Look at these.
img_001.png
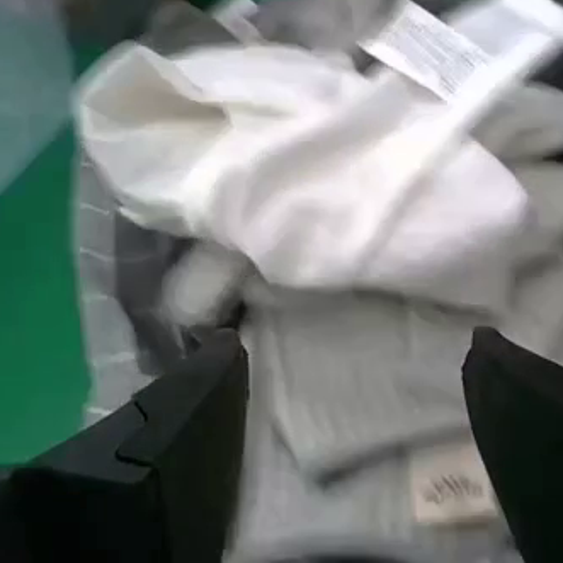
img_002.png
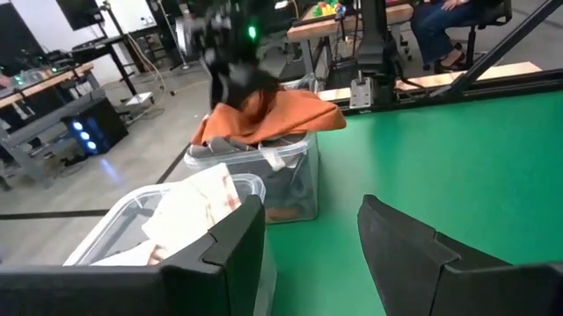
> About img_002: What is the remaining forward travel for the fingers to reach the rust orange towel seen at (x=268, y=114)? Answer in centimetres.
31.1 cm
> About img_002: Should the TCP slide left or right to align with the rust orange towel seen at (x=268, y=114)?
left
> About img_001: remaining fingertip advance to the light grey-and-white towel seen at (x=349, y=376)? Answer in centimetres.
8.7 cm
